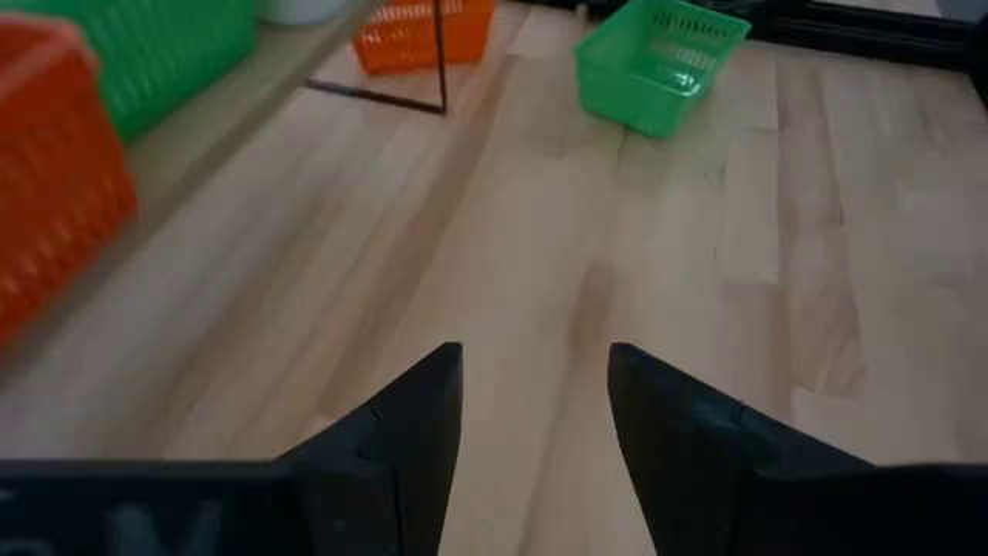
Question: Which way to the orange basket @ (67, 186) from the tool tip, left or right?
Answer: left

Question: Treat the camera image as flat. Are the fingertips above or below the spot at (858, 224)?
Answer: below

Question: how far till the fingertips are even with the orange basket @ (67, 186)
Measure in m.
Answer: 0.06

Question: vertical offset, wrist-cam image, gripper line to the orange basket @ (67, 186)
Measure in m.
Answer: up: 0.03

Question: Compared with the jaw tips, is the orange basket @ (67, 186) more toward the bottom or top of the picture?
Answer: top

